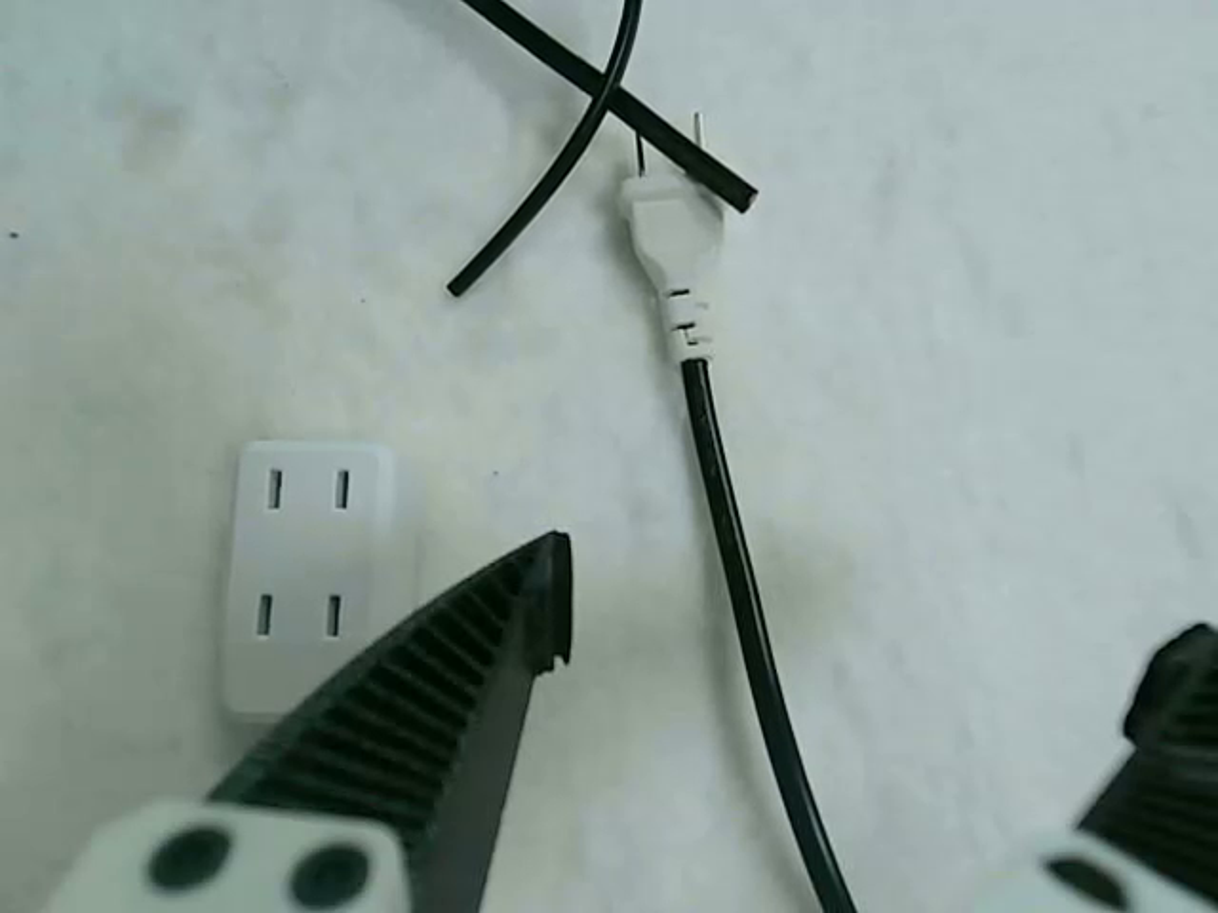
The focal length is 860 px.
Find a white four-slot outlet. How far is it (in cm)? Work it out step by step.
Position in the image: (307, 575)
Endpoints: (223, 582), (415, 582)
Size in the image = 415 - 223 = 192 px
Real size ≈ 3.3 cm
Depth = focal length · real size / size in the image = 860 · 3.3 / 192 = 14.8 cm
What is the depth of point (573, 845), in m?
0.16
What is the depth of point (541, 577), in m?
0.12
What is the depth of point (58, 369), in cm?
18.4
